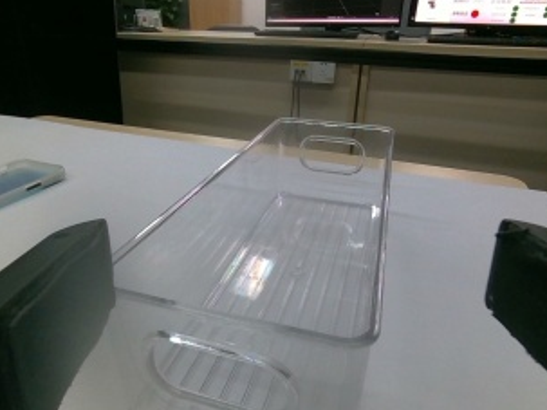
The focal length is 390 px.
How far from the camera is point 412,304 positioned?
9.49 inches

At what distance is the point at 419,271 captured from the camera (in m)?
0.272

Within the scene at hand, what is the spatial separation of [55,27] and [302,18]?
1.024 metres

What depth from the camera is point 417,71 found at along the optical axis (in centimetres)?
140.7

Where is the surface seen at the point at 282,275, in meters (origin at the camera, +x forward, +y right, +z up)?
(0.265, 0.006, -0.048)

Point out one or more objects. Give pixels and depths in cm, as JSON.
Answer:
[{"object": "bin", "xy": [287, 242], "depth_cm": 30.0}]

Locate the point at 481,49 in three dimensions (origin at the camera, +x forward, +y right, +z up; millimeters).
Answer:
(1131, 593, 443)

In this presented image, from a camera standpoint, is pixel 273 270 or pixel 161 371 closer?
pixel 161 371

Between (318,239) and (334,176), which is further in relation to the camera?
(334,176)

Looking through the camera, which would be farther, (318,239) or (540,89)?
(540,89)

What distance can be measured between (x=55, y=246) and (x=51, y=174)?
370mm

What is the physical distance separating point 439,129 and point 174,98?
108.5 cm

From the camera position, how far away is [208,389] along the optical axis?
7.08 inches

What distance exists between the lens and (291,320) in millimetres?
228

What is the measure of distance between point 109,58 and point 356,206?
127.3 cm

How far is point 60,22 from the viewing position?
4.226ft

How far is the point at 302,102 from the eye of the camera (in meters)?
1.552

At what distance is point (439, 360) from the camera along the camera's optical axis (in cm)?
20.3
